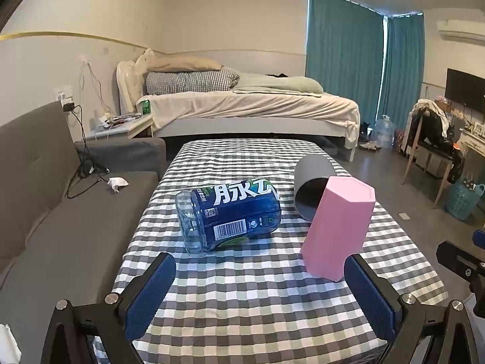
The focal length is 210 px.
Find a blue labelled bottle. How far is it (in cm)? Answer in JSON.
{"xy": [219, 214], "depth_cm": 19.9}
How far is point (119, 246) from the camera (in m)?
0.493
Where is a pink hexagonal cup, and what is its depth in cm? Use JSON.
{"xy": [340, 224], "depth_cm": 16.9}
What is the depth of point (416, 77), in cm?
211.5
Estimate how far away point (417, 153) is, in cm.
202.3
